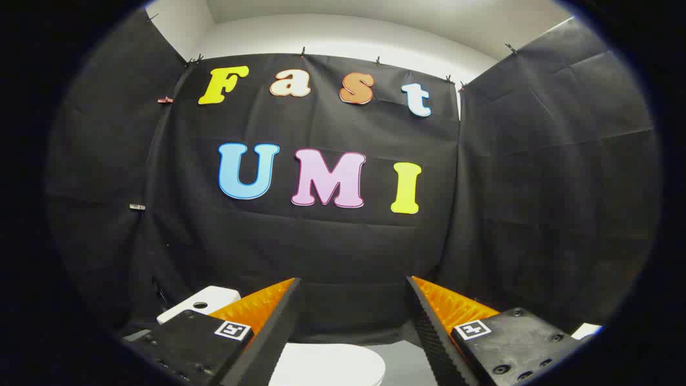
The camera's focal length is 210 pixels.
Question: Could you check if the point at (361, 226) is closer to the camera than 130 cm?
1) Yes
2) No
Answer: 1)

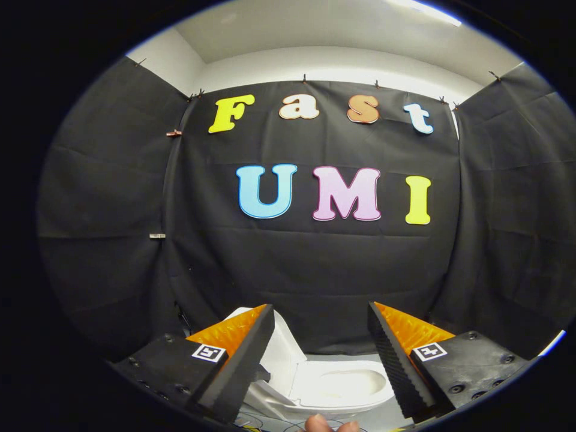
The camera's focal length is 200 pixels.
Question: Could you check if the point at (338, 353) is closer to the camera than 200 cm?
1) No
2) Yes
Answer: 2)

